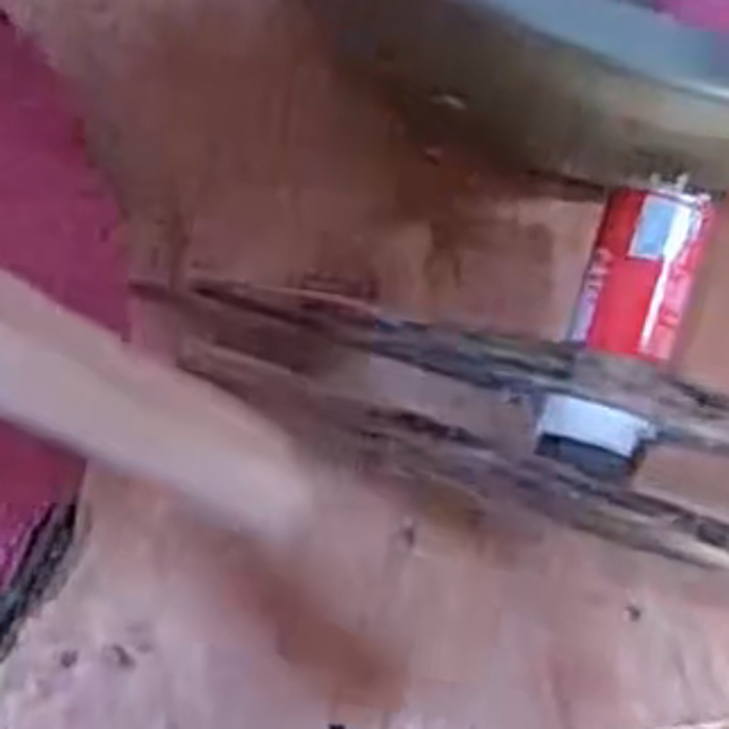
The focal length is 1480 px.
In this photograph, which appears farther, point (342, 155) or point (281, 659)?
point (342, 155)

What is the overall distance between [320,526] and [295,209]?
11.9 cm

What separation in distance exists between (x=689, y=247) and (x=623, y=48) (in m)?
0.115

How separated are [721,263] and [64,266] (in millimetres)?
242

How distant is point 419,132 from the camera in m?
0.574

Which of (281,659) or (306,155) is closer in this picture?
(281,659)

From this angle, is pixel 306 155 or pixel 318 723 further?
pixel 306 155

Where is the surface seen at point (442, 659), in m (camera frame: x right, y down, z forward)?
(0.027, 0.102, 0.513)

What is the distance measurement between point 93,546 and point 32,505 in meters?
0.032

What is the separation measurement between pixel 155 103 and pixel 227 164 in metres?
0.036

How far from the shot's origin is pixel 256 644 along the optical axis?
0.507m

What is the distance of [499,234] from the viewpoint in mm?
565

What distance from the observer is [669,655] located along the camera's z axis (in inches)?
20.45

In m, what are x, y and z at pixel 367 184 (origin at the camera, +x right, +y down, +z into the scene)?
(0.001, -0.067, 0.563)

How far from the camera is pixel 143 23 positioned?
568 mm

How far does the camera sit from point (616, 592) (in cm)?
52.5

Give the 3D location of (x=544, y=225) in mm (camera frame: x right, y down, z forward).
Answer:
(67, -52, 569)

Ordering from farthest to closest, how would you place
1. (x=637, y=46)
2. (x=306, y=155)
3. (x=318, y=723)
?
1. (x=306, y=155)
2. (x=318, y=723)
3. (x=637, y=46)

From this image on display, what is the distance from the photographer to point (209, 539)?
0.515 metres

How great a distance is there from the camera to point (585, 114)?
521mm

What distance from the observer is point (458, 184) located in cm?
57.1

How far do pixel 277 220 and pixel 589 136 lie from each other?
114mm

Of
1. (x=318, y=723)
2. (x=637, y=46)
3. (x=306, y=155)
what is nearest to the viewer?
(x=637, y=46)
